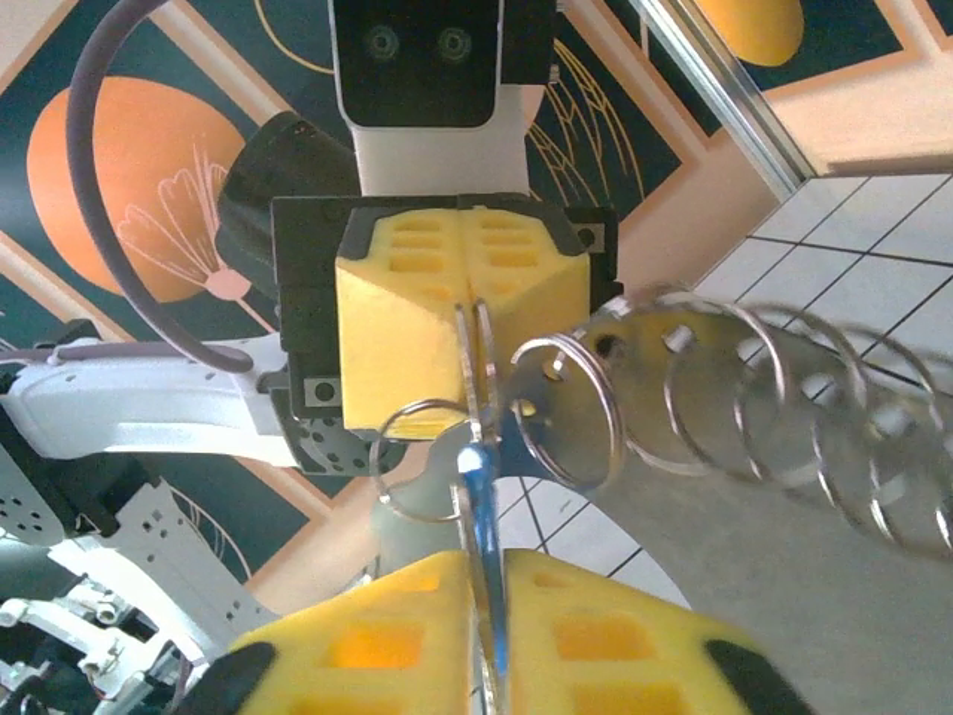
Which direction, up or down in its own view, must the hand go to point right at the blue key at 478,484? up
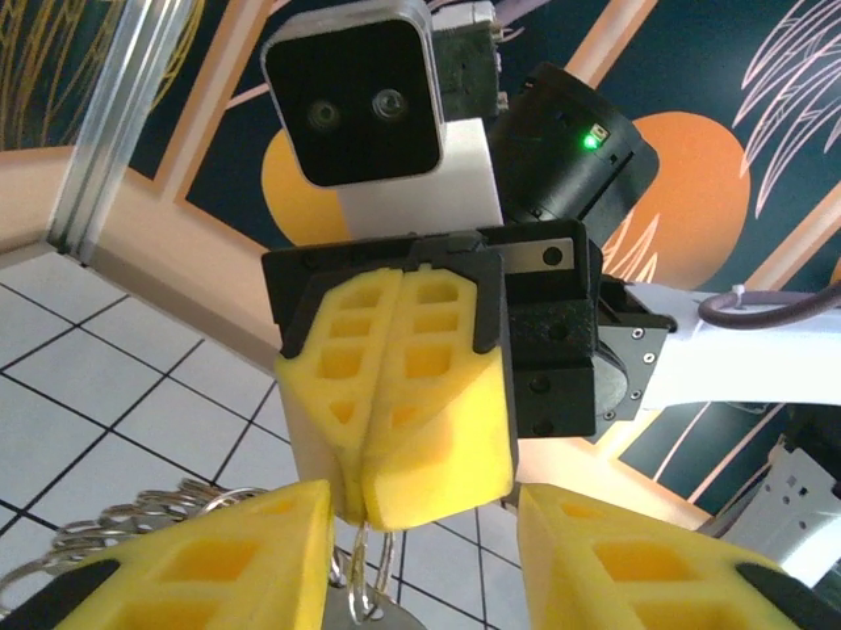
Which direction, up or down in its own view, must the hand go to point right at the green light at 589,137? up
